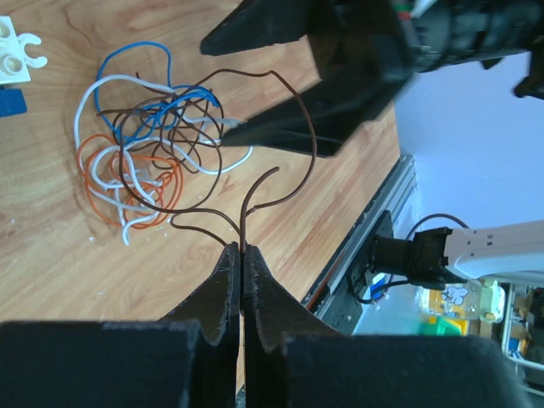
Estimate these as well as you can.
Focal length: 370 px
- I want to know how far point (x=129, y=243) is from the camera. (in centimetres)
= 27.3
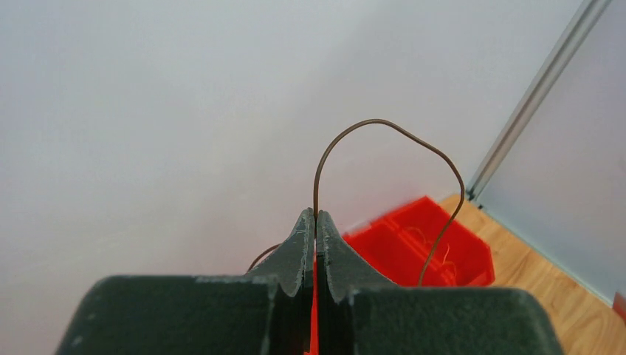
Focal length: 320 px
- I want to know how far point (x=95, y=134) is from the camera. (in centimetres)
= 19.0
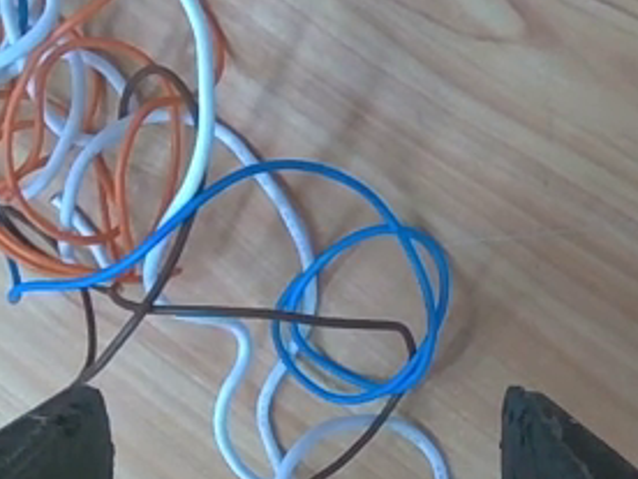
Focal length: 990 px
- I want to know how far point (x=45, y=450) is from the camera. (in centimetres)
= 11.7
